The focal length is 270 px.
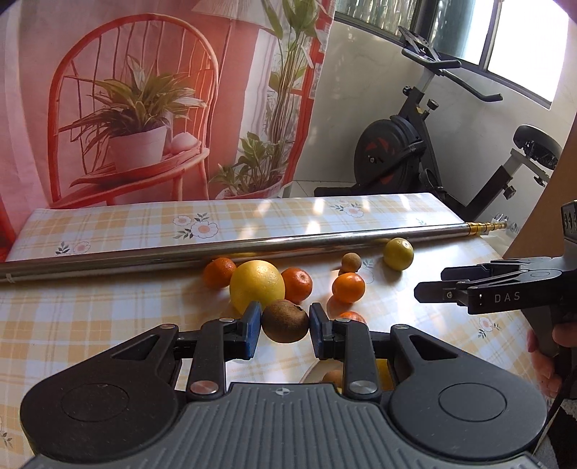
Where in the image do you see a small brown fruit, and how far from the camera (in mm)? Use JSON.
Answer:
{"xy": [351, 262], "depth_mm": 340}

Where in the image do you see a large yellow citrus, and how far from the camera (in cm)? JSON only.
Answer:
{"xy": [256, 285], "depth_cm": 24.5}

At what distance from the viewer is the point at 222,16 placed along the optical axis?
428 millimetres

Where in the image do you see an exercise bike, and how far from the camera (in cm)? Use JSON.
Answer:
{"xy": [414, 151], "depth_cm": 106.2}

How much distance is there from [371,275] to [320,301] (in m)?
0.094

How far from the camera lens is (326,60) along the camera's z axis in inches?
44.65

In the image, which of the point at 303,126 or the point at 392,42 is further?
the point at 392,42

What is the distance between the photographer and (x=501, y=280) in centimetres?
16.0

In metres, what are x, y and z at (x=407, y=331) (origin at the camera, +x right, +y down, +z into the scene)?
(0.046, 0.032, 0.089)

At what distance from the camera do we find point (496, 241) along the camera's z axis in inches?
21.77

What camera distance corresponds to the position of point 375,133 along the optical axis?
4.246 feet

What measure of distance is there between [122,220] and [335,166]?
56.04 inches

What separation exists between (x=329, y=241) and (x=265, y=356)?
177 mm

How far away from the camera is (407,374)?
0.223 ft

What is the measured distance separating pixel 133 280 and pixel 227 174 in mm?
585

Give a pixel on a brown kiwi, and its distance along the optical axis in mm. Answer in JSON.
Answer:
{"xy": [285, 320], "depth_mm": 132}

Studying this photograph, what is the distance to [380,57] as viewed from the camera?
1.179 m

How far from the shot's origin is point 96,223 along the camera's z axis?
33.1cm

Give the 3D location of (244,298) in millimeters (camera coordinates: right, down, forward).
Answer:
(-35, 50, 244)

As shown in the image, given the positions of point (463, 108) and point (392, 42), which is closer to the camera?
point (463, 108)

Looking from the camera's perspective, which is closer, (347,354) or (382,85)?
(347,354)

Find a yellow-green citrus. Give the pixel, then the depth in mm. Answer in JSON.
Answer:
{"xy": [397, 253], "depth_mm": 354}
